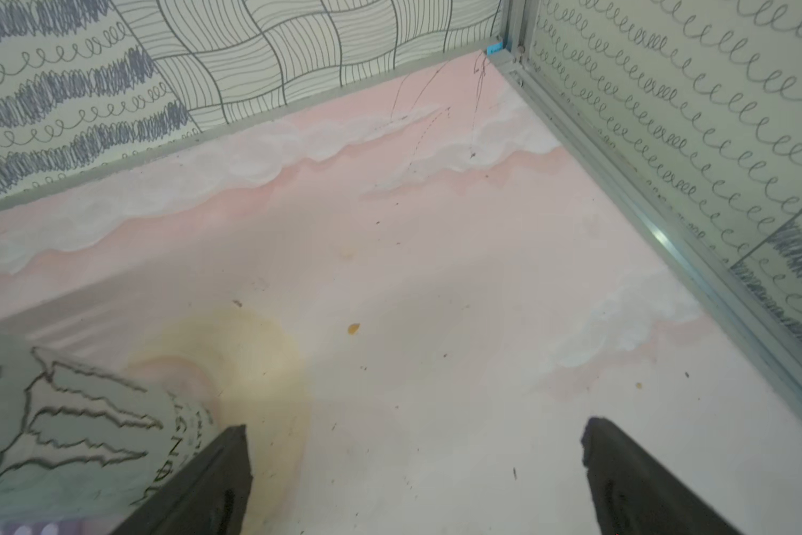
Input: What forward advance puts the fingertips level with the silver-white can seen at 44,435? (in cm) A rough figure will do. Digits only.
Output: 2
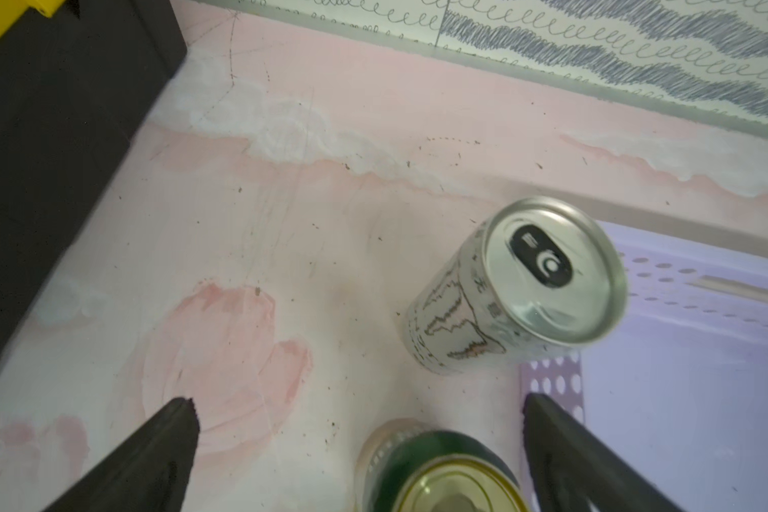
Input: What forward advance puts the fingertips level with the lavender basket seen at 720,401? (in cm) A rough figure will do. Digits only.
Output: 10
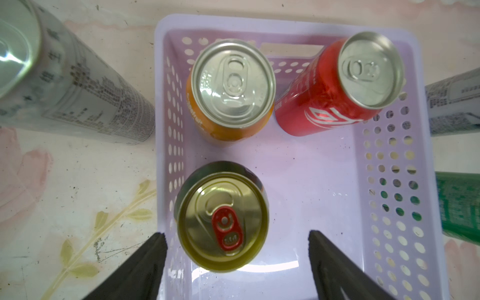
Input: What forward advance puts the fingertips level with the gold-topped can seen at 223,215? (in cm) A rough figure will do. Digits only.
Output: 1
